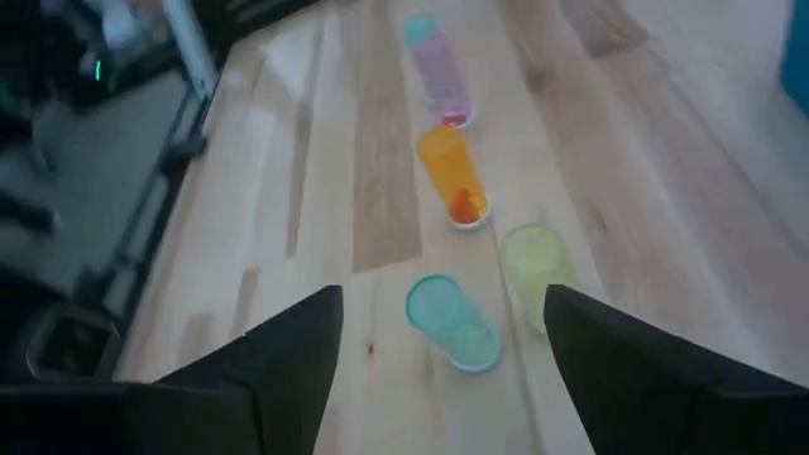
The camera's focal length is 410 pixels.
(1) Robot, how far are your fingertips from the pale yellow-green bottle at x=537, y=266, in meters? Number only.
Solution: 0.051
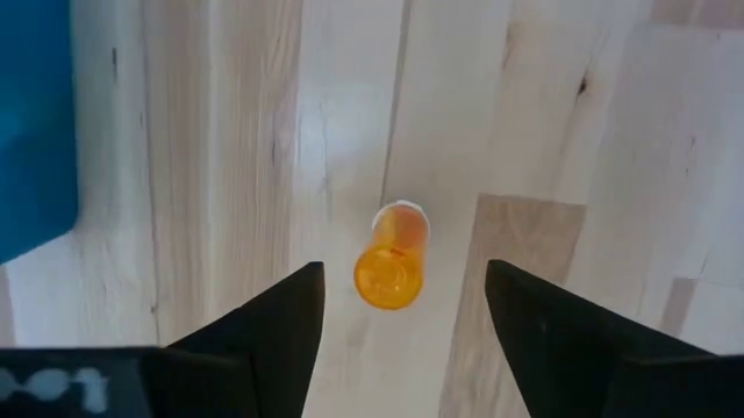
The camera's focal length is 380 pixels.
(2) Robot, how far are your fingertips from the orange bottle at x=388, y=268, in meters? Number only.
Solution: 0.010
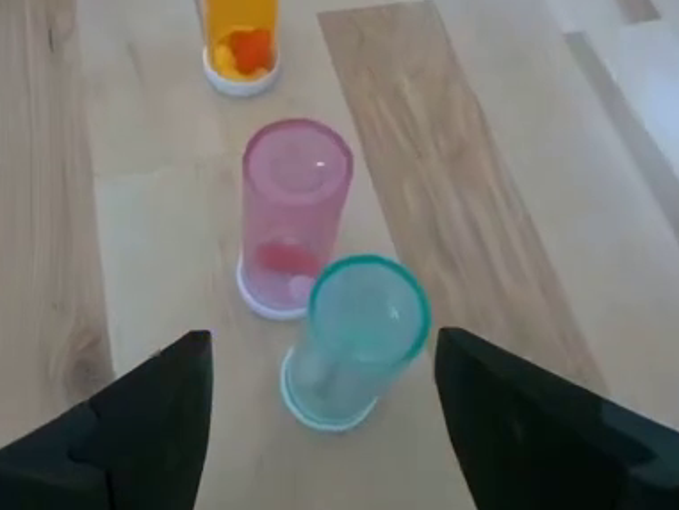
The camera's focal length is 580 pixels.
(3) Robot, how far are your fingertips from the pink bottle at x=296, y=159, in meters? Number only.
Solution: 0.040
